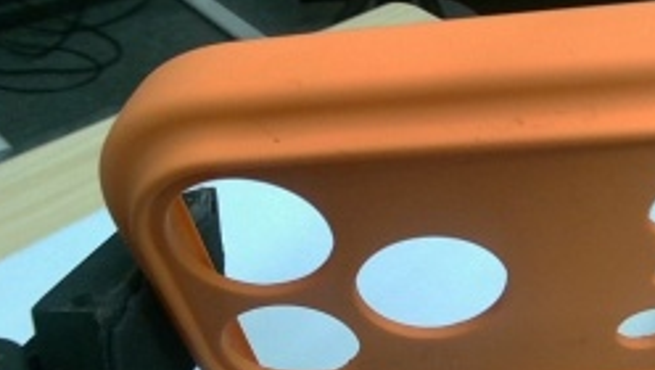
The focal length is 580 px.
Give me the direct distance from the spot at [645, 252] to the orange case @ [471, 265]. Use a full sentence.
=> distance from the spot at [645, 252] to the orange case @ [471, 265] is roughly 0.299 metres
From the camera's point of view, is the orange case @ [471, 265] or the spot at [48, 167] farther away? Use a full sentence.
=> From the camera's viewpoint, the farther of the spot at [48, 167] and the orange case @ [471, 265] is the spot at [48, 167].
I'd like the distance from the camera to the spot at [19, 43]. Use a full sentence.
=> In this image, the depth of the spot at [19, 43] is roughly 1.650 metres.
i need the depth for the spot at [645, 252]
Tell me briefly.
=> The depth of the spot at [645, 252] is 0.059 metres.
Find how much deeper the spot at [72, 244] is than the spot at [96, 262] in this image. Use a full sentence.
=> Depth-wise, the spot at [72, 244] exceeds the spot at [96, 262] by 0.266 metres.
how far the spot at [146, 17] from the spot at [96, 262]
Use a full sentence.
=> Measured in 3D, the distance from the spot at [146, 17] to the spot at [96, 262] is 1.853 metres.
What distance separates the spot at [146, 17] from the camera? Use a full sentence.
=> The range from the camera to the spot at [146, 17] is 1.787 metres.
